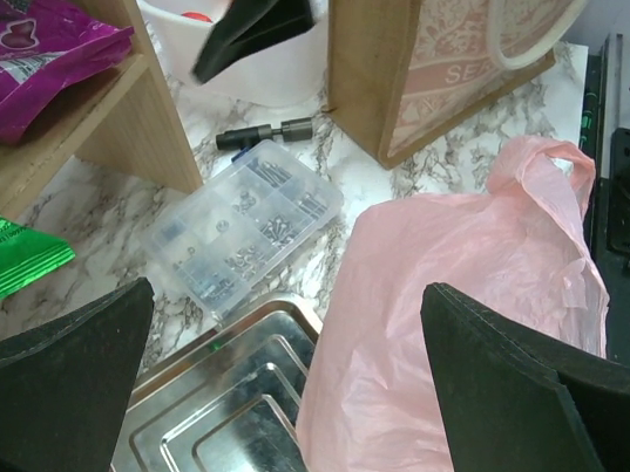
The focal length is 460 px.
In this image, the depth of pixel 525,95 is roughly 26 inches.
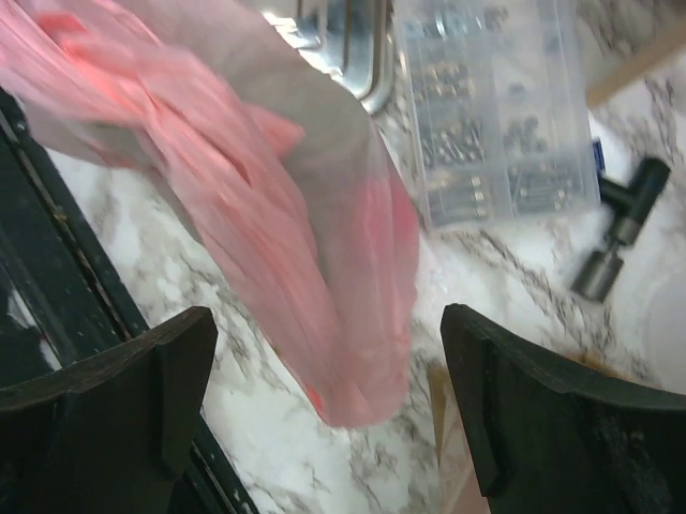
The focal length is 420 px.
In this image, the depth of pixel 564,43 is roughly 13 inches.
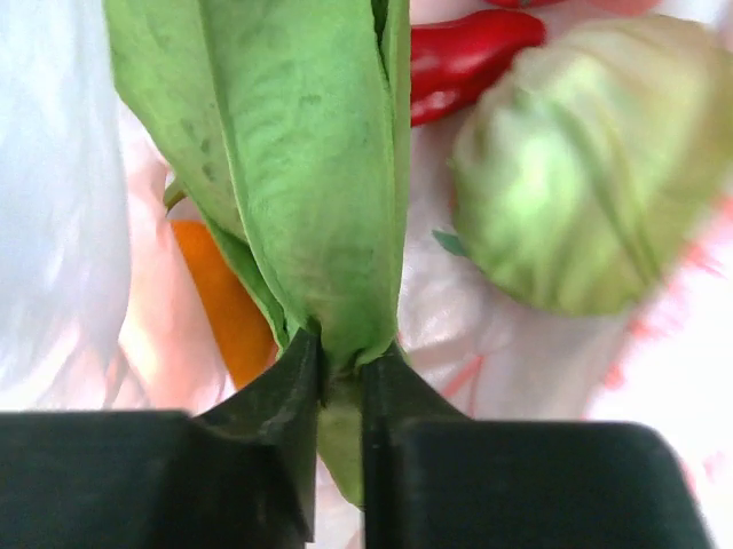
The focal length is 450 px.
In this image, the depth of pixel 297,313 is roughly 5 inches.
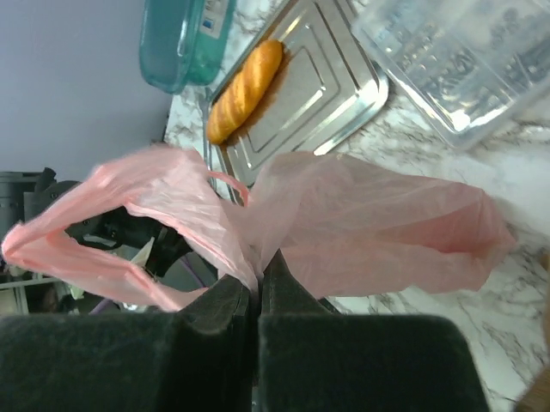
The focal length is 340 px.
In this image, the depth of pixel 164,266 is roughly 17 inches.
